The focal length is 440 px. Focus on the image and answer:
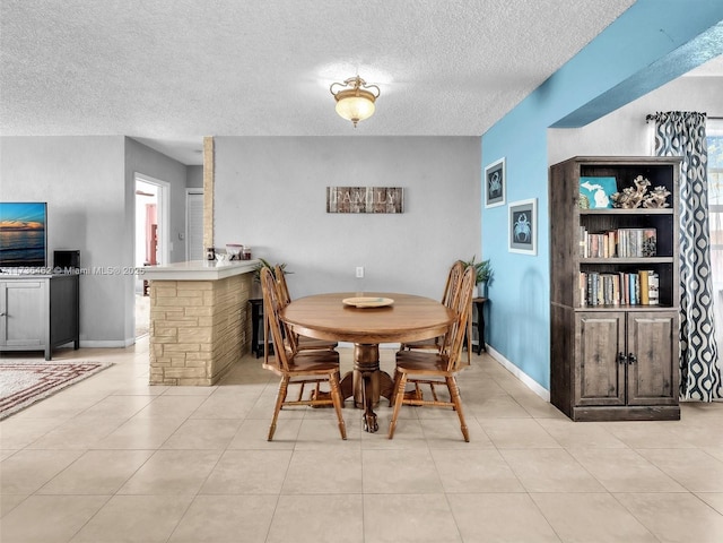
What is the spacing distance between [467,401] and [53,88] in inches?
161

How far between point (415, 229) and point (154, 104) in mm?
2904

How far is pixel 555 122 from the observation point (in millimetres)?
3168

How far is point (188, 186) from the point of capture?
6.80 m

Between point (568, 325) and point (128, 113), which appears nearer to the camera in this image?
point (568, 325)

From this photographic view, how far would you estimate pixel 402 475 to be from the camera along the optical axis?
220 centimetres

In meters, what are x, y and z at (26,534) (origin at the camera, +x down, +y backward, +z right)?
(1.05, -1.74, -1.34)

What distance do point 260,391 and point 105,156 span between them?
11.2 ft

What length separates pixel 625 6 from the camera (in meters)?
2.27

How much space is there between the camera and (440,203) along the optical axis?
198 inches

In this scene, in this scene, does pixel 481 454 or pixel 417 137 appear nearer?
pixel 481 454

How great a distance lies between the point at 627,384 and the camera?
290 centimetres

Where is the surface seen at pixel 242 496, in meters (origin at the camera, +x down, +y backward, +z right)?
(1.04, -2.02, -0.55)

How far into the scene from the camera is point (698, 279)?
10.6 ft

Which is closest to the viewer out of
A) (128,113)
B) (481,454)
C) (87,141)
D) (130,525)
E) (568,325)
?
(130,525)

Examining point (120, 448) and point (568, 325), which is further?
point (568, 325)

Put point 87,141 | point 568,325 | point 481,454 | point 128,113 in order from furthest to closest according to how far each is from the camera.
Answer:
1. point 87,141
2. point 128,113
3. point 568,325
4. point 481,454

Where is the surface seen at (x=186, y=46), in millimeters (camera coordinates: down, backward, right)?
(-1419, -2752, -1104)

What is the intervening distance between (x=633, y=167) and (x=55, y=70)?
13.9ft

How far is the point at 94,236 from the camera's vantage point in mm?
5008

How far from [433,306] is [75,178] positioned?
14.4ft

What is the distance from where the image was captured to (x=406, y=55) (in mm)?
2887

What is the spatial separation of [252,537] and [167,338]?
7.57ft
